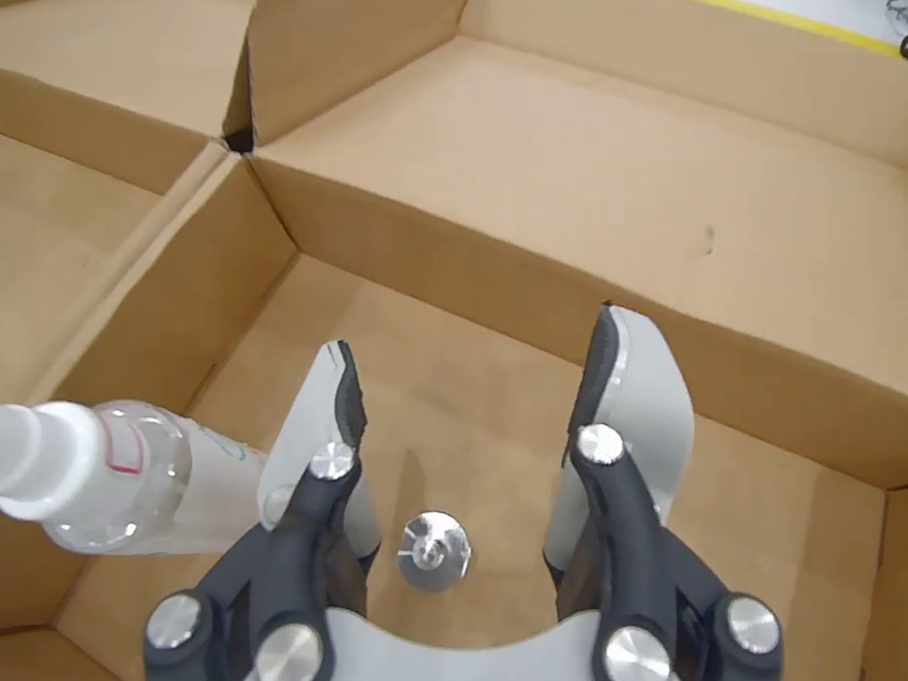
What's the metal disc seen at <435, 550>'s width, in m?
0.023
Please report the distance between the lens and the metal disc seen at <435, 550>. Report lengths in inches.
5.8
